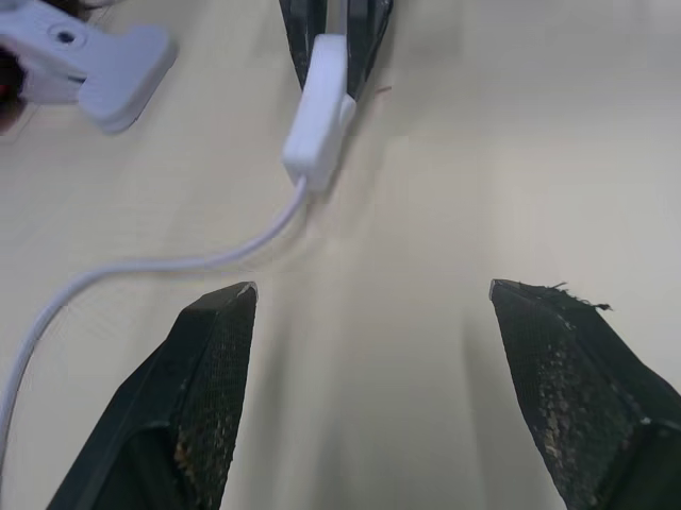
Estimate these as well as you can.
<question>Given the spot at pixel column 123, row 327 and the spot at pixel column 537, row 376, return the one farther from the camera.
A: the spot at pixel column 123, row 327 B: the spot at pixel column 537, row 376</question>
<answer>A</answer>
<question>If you measured from the camera, would the spot at pixel column 180, row 355 or the switch @ column 317, row 112 be closer?
A: the switch @ column 317, row 112 B: the spot at pixel column 180, row 355</question>
<answer>B</answer>
<question>The spot at pixel column 498, row 191 nearer to the lens than the spot at pixel column 563, row 306?
A: No B: Yes</question>
<answer>A</answer>
<question>Please verify whether the lens is less than 8.9 cm from the spot at pixel column 566, row 452.
A: Yes B: No</question>
<answer>A</answer>
<question>Say the depth of the spot at pixel column 563, row 338.
A: 7 cm B: 15 cm C: 65 cm D: 31 cm</question>
<answer>A</answer>
<question>What's the straight distance from the spot at pixel column 498, row 191 over to the switch @ column 317, row 112?
A: 11 cm B: 7 cm</question>
<answer>B</answer>
<question>What distance is there between the spot at pixel column 180, row 355 and the spot at pixel column 563, row 306?
A: 1 cm B: 7 cm C: 2 cm D: 4 cm</question>
<answer>B</answer>
